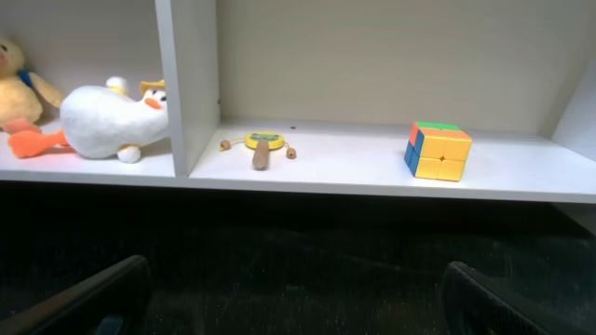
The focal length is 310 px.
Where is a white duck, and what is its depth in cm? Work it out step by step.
Location: (113, 124)
Endpoints: (87, 157), (90, 87)
Apparent span = √((90 − 87)² + (157 − 87)²) = 70 px
Physical span ≈ 7.5 cm
Depth = focal length × physical span / apparent span = 310 × 7.5 / 70 = 33.2 cm
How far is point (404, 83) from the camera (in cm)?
46.6
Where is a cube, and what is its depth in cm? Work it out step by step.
Location: (440, 144)
Endpoints: (407, 146), (467, 156)
Apparent span = √((467 − 407)² + (156 − 146)²) = 61 px
Physical span ≈ 6.6 cm
Depth = focal length × physical span / apparent span = 310 × 6.6 / 61 = 33.5 cm
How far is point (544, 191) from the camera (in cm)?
33.5
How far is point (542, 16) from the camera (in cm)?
42.1
